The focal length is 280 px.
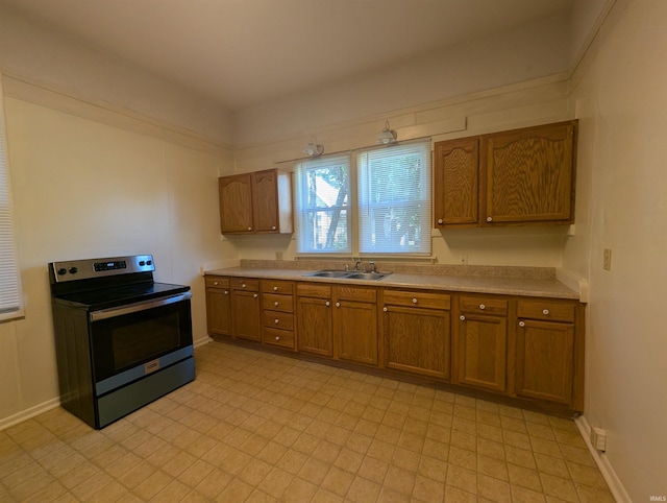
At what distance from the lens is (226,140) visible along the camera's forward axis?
3.96 m

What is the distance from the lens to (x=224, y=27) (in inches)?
93.4

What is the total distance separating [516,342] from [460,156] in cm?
157

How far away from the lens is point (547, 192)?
86.4 inches

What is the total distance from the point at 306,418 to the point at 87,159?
2.91 meters

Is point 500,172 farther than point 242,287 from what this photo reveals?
No

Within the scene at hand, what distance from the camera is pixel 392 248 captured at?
315 centimetres

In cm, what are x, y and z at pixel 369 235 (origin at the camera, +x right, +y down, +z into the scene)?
(41, -19, 327)

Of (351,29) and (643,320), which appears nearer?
(643,320)

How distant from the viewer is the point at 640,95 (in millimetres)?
1304

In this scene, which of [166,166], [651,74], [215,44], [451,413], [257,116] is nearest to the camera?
[651,74]

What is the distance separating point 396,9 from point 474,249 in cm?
214

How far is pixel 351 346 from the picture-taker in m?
2.78

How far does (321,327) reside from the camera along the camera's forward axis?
2924 millimetres

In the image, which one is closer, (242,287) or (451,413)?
(451,413)

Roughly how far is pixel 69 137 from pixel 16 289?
1.29 meters

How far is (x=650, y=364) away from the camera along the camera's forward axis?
1203mm

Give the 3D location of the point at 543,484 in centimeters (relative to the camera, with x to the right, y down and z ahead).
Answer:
(113, 125, 153)

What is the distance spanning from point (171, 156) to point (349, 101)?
2133mm

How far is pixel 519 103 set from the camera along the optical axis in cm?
251

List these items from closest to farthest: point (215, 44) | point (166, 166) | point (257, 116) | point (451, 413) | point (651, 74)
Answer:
point (651, 74), point (451, 413), point (215, 44), point (166, 166), point (257, 116)

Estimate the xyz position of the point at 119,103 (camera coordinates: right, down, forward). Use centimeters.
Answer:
(-208, -144, 277)

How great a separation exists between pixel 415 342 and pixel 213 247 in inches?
111
